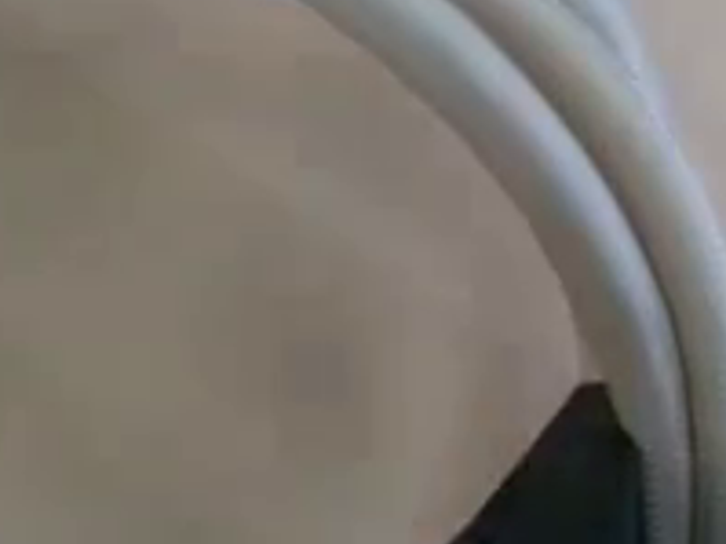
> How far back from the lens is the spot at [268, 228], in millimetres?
148 millimetres
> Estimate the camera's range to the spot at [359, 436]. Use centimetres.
15.3 centimetres
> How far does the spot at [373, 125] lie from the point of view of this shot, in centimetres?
15.1 centimetres
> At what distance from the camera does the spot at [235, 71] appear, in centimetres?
14.5 centimetres
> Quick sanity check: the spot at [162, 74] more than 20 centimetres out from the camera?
no
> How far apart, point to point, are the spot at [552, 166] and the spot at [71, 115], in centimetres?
6.6 centimetres
